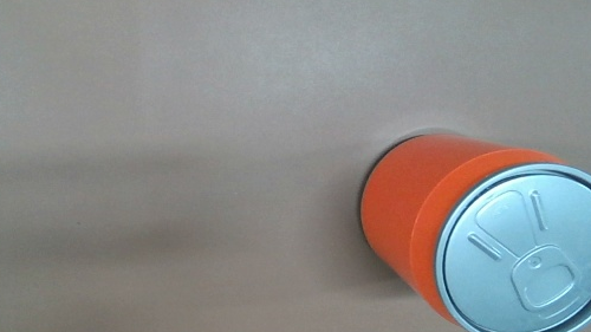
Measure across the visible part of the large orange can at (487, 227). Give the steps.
Actual span ≈ 16.8 cm
Endpoints: (468, 329), (504, 145)
Apparent span = √((504 − 468)² + (329 − 145)²) = 187 px
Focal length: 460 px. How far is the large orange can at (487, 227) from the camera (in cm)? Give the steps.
Distance = focal length × actual span / apparent span = 460 × 16.8 / 187 = 41.3 cm
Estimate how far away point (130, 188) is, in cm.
58.0
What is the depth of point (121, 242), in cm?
59.5
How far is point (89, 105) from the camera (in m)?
0.559
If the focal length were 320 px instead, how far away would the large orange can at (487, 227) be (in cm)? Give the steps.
Distance = focal length × actual span / apparent span = 320 × 16.8 / 187 = 28.7 cm
